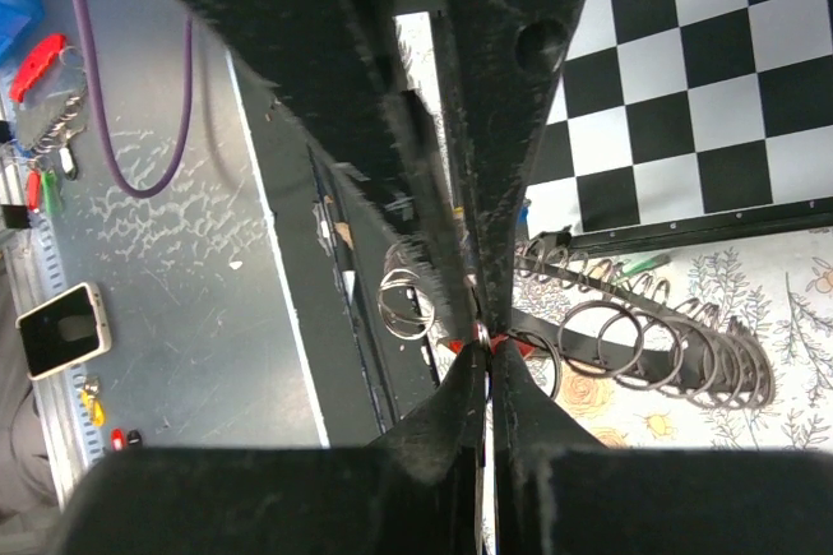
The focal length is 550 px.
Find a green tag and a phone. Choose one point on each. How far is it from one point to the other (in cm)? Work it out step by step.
Green tag: at (643, 266), depth ≈ 34.1 cm
Phone: at (64, 329), depth ≈ 62.3 cm
Difference across the image ≈ 58.6 cm
Depth difference = 62.3 - 34.1 = 28.2 cm
Straight-line distance = sqrt(difference across the image^2 + depth difference^2) = sqrt(58.6^2 + 28.2^2) = 65.0 cm
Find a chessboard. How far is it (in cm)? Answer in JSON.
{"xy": [776, 86], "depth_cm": 28.9}
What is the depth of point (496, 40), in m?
0.073
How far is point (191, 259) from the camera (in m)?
0.529
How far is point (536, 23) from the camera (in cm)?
7.2
